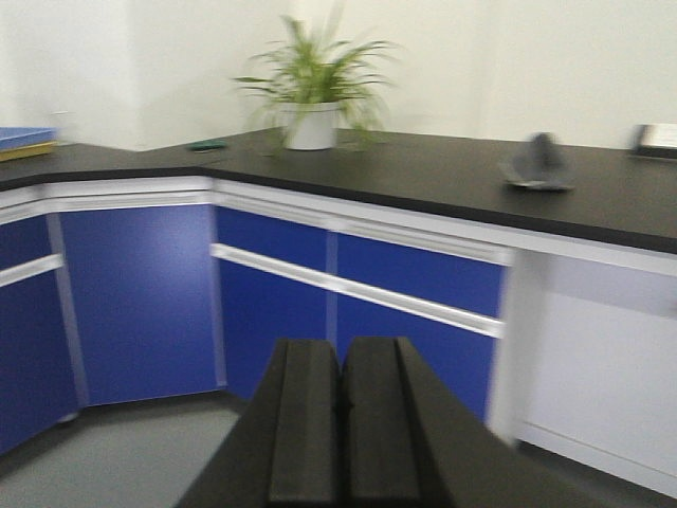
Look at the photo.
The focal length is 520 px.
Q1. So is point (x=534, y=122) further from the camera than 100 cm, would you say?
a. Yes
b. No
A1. a.

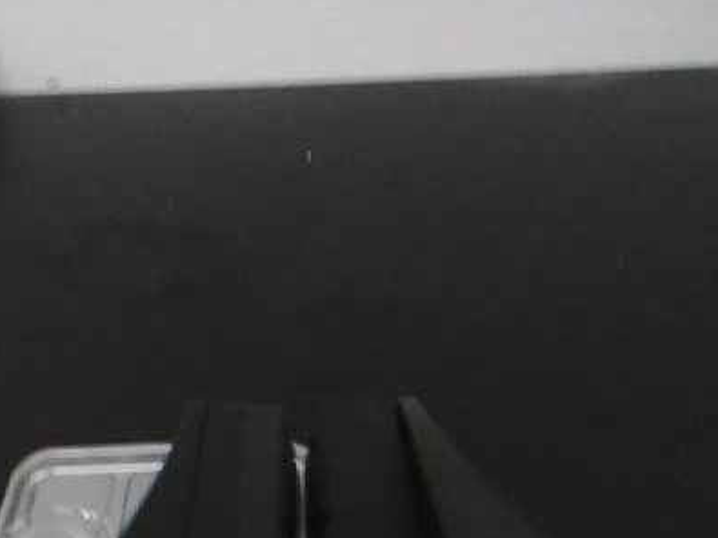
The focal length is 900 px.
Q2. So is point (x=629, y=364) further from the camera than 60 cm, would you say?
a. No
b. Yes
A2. a.

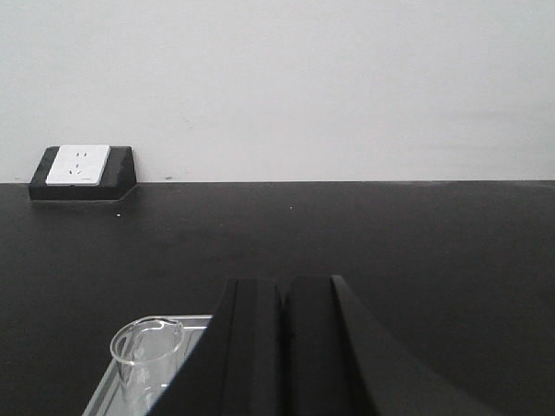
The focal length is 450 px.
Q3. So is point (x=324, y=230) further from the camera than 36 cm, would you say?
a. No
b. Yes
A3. b.

